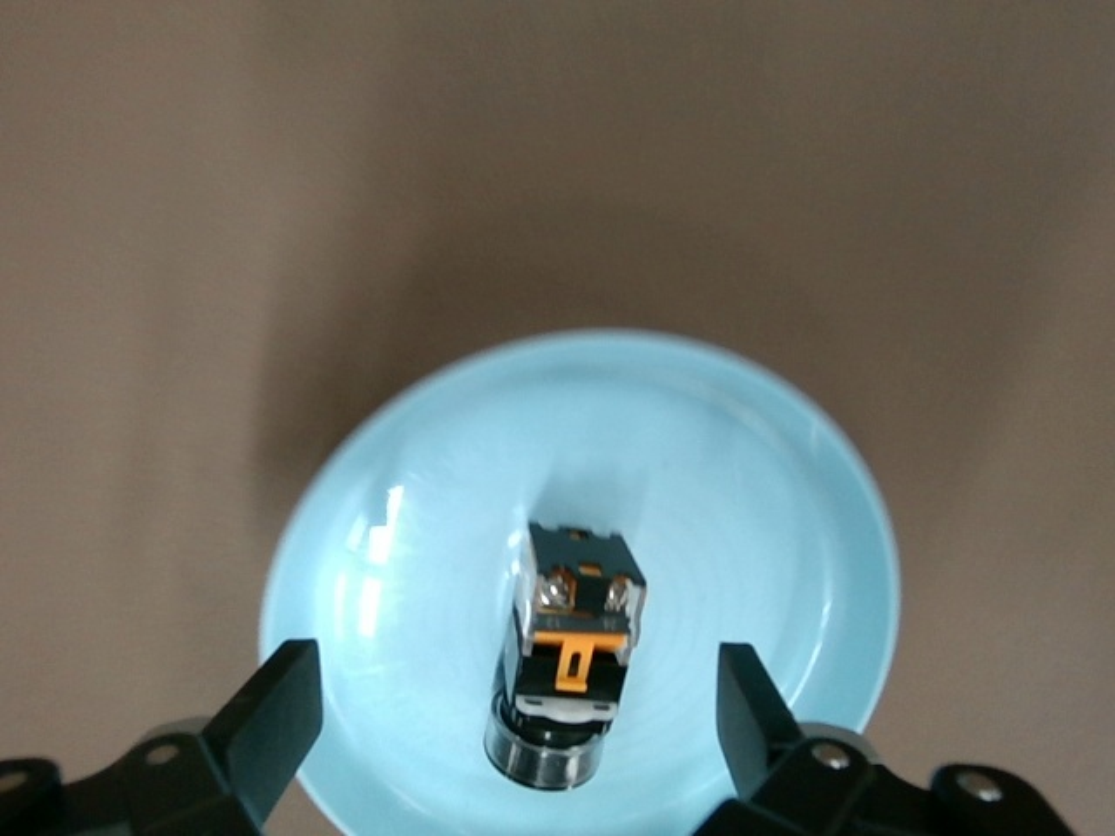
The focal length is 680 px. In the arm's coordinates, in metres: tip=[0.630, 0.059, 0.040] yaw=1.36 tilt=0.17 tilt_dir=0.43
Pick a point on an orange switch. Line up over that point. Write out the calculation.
Orange switch: at (572, 669)
Going straight down, the gripper lands at: (519, 667)
Offset right in the image ≈ 0.014 m
Offset up in the image ≈ -0.002 m
Image right, in the arm's axes = (cos(yaw), sin(yaw)) = (cos(1.36), sin(1.36)) = (0.209, 0.978)
Image up, in the arm's axes = (-sin(yaw), cos(yaw)) = (-0.978, 0.209)
Move = offset right * image right + offset up * image up = 0.014 * (0.209, 0.978) + (-0.002) * (-0.978, 0.209) = (0.005, 0.013) m
Target = tip + move = (0.630, 0.059) + (0.005, 0.013) = (0.635, 0.072) m
Distance to move = sqrt(0.005^2 + 0.013^2) = 0.014 m
Lined up already (within 0.02 m)? 0.014 < 0.02, so yes
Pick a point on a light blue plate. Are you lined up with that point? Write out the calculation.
Light blue plate: at (732, 472)
Going straight down, the gripper lands at: (519, 667)
Offset right in the image ≈ 0.064 m
Offset up in the image ≈ 0.039 m
Image right, in the arm's axes = (cos(yaw), sin(yaw)) = (cos(1.36), sin(1.36)) = (0.209, 0.978)
Image up, in the arm's axes = (-sin(yaw), cos(yaw)) = (-0.978, 0.209)
Move = offset right * image right + offset up * image up = 0.064 * (0.209, 0.978) + 0.039 * (-0.978, 0.209) = (-0.025, 0.071) m
Target = tip + move = (0.630, 0.059) + (-0.025, 0.071) = (0.605, 0.130) m
Distance to move = sqrt((-0.025)^2 + 0.071^2) = 0.075 m
Lined up (within 0.02 m)? 0.075 >= 0.02, so no
